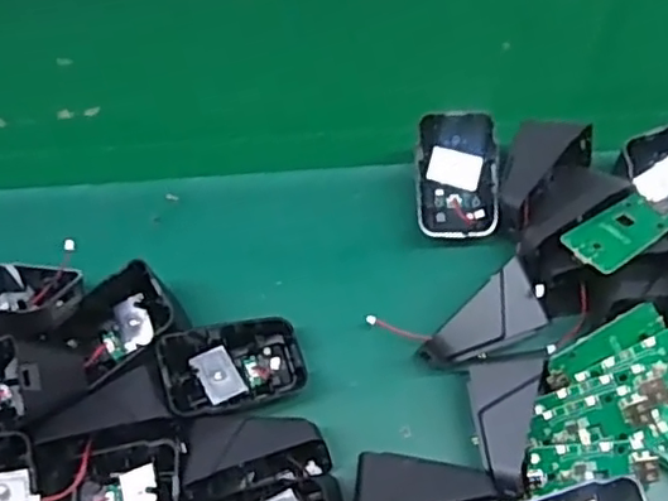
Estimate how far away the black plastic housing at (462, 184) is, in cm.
42.3
